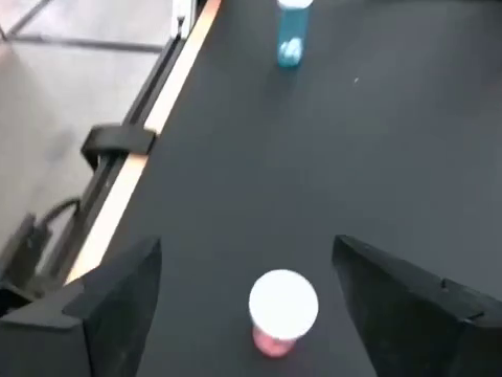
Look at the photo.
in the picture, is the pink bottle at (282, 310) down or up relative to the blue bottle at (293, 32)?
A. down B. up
A

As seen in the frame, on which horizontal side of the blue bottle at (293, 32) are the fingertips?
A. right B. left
B

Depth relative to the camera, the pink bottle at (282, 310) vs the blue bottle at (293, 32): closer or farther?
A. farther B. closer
B

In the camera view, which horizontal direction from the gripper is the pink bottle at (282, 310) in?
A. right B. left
A

